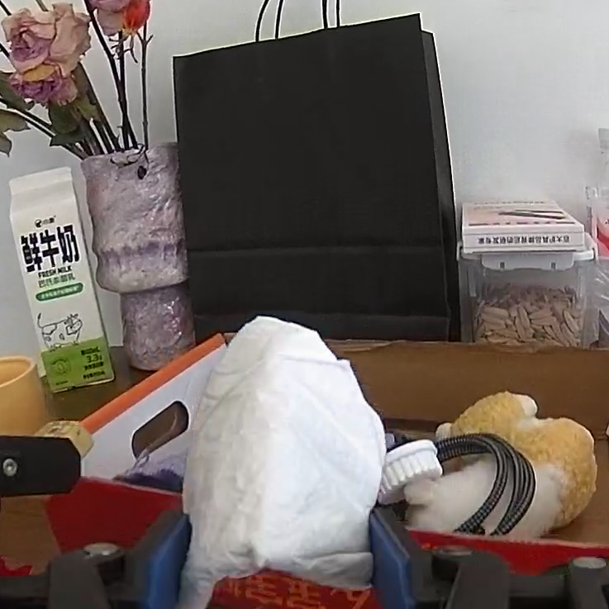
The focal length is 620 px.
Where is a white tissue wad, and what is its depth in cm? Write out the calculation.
Location: (284, 462)
Edge pixels: (184, 482), (374, 503)
Apparent span = √((374 - 184)² + (503 - 482)²) = 191 px
Physical span ≈ 4.2 cm
Distance from the camera = focal length · physical span / apparent span = 620 · 4.2 / 191 = 13.6 cm
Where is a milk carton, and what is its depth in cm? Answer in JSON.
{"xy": [45, 216], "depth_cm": 58.4}
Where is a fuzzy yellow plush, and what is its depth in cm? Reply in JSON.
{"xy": [550, 444], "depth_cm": 30.4}
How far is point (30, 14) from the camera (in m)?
0.450
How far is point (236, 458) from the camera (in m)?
0.128
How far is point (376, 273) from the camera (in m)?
0.539
